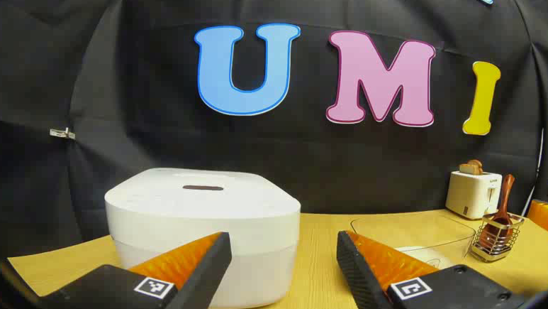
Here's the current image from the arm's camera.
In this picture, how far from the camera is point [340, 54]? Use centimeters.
Estimated at 56.3 cm.
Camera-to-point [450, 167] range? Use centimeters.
Point [450, 167] sits about 62.0 cm away.
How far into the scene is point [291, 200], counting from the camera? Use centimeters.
That's 26.9 cm.
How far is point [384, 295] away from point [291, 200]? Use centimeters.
~20.3 cm
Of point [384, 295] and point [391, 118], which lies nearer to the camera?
Point [384, 295] is nearer.
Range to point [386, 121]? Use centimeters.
Looks like 60.7 cm.
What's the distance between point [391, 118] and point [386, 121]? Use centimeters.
They're about 2.1 cm apart.
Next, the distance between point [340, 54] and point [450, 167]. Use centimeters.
Straight line: 57.6 cm.
